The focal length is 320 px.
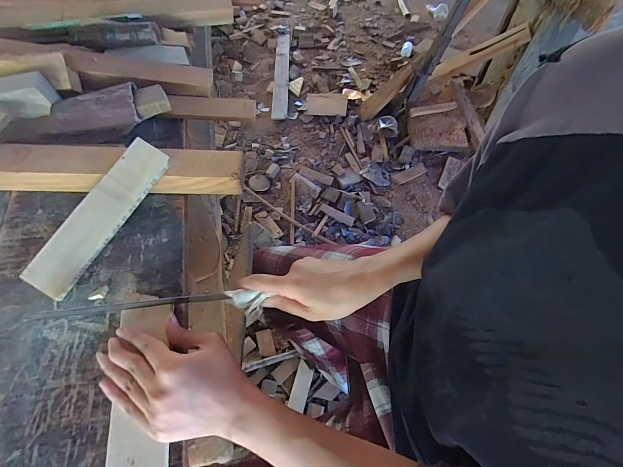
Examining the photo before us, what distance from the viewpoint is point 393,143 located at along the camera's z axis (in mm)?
1386

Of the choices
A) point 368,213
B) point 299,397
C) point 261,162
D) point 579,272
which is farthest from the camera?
point 261,162

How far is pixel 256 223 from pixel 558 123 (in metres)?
1.039

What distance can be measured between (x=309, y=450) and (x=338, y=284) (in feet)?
0.501

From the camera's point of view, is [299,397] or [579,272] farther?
[299,397]

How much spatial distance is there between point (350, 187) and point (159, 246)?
98.0cm

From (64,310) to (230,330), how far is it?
7.85 inches

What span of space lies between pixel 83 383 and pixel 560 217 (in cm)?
42.0

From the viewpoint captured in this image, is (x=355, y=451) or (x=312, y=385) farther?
(x=312, y=385)

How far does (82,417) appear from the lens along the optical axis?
29.3cm

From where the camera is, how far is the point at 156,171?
0.374 meters

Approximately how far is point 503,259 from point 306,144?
1254mm

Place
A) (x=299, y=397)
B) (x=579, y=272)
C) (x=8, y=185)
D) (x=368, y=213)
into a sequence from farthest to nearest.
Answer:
(x=368, y=213), (x=299, y=397), (x=8, y=185), (x=579, y=272)

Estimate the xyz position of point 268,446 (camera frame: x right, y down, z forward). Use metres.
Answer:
(-0.039, 0.195, 0.290)

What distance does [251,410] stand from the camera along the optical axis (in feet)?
0.967

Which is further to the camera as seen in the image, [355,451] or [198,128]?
[198,128]

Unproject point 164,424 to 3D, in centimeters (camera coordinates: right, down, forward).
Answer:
(-12.5, 16.2, 27.0)

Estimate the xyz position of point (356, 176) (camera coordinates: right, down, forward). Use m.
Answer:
(0.184, -0.233, 1.301)

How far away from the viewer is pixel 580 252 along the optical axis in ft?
0.606

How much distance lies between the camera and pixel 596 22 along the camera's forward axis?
0.906 m

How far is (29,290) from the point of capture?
0.337 metres

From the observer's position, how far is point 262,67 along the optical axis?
165.2 cm

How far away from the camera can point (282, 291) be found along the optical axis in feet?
1.104
